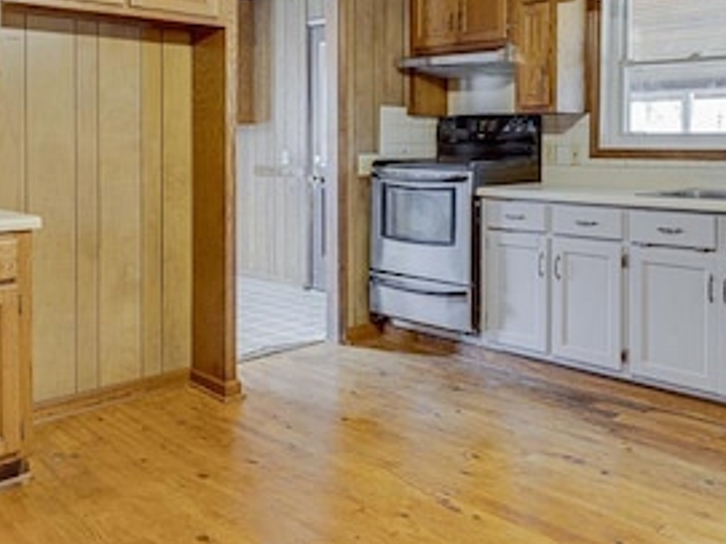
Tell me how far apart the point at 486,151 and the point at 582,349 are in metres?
1.41

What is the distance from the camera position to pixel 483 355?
4.44 metres

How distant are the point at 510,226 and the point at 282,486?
1823 mm

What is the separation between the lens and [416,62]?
15.8ft

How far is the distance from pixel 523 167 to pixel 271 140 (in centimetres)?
288

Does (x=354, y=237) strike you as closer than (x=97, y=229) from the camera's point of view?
No

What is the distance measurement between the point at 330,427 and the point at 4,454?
1.21 m

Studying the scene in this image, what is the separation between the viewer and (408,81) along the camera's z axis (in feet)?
16.2

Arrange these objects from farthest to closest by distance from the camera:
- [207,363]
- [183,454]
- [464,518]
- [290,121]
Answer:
1. [290,121]
2. [207,363]
3. [183,454]
4. [464,518]

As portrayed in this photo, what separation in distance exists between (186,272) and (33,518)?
5.05ft

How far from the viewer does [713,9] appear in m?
3.87

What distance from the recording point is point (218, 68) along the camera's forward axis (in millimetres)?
3768

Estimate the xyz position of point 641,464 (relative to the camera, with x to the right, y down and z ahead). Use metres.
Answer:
(1.03, 0.69, 3.08)

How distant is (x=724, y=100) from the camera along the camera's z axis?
3.89m

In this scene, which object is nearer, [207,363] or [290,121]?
[207,363]

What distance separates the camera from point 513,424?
11.5 feet

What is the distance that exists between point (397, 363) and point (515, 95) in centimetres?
158

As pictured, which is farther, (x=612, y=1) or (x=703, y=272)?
(x=612, y=1)

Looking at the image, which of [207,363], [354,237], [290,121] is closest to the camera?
[207,363]

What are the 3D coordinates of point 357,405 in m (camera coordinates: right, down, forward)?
(-0.02, 0.57, 3.75)

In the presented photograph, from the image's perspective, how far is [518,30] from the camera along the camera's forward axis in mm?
4317

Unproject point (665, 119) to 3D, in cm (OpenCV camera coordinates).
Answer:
(157, -80, 413)

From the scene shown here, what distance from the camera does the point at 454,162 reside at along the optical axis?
4425 mm
